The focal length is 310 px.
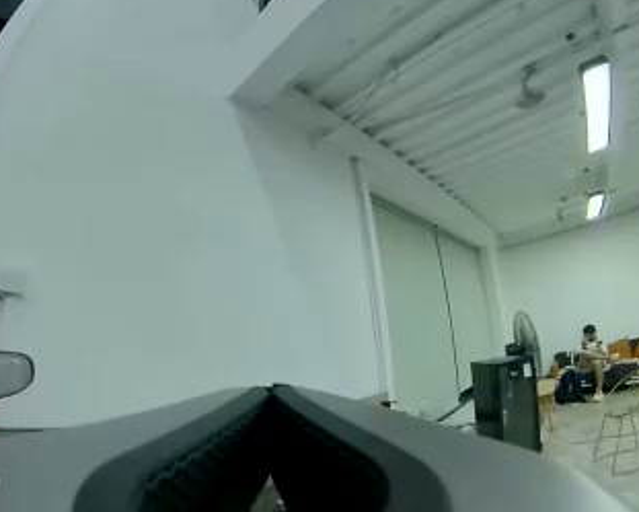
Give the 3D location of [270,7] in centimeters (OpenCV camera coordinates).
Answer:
(-23.1, -136.6, 140.4)

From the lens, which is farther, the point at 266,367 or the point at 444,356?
the point at 444,356

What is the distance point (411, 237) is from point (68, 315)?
9.924ft

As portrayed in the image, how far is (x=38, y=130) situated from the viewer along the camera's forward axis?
2.667ft

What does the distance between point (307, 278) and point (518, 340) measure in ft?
8.030

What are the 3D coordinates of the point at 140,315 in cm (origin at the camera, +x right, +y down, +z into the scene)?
(-64.0, 22.4, 100.2)

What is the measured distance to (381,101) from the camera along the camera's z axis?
207.9 cm

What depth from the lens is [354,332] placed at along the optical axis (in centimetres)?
189.0

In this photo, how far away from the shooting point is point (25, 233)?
75.0cm

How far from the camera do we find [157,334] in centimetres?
103.4

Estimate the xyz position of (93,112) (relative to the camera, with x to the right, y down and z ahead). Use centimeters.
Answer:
(-90.8, -58.9, 98.8)

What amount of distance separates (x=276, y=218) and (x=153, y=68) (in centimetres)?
100.4

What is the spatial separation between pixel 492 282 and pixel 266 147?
4469 mm

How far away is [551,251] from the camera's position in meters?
4.772

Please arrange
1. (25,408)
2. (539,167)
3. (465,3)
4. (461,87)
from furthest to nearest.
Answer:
(539,167), (461,87), (465,3), (25,408)

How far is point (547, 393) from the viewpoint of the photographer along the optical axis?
10.605 feet

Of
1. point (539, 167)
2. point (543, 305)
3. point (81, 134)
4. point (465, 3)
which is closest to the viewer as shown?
point (81, 134)

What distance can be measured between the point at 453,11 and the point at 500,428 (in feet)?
9.219

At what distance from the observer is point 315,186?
1.956m

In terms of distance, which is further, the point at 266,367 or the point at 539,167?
the point at 539,167

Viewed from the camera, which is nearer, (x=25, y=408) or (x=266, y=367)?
(x=25, y=408)

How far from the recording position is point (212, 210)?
4.392 ft

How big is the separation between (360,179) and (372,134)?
43.6 cm
